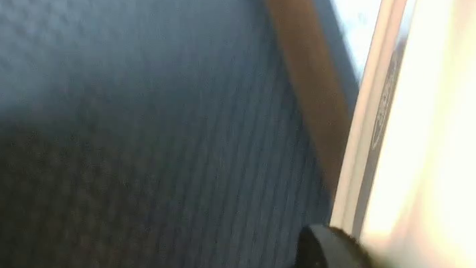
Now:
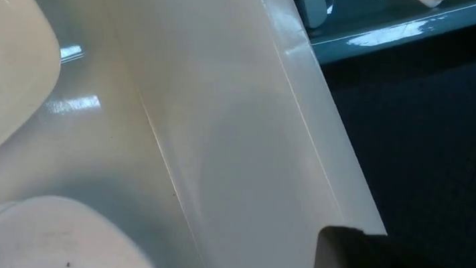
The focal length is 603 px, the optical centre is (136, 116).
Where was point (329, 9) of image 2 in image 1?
out of view
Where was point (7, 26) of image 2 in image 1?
out of view
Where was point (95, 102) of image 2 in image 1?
out of view
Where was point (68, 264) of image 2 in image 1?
out of view
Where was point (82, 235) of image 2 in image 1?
out of view
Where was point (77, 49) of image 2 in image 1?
out of view
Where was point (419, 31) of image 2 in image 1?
out of view
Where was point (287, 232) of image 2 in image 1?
out of view
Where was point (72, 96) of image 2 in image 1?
out of view
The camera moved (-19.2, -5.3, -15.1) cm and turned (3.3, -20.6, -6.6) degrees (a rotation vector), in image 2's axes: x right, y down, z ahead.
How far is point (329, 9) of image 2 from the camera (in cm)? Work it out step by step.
In image 1: out of view, so can't triangulate
Depth ≈ 44.3 cm
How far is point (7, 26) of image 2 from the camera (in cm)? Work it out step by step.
In image 1: out of view, so can't triangulate
Depth ≈ 36.0 cm
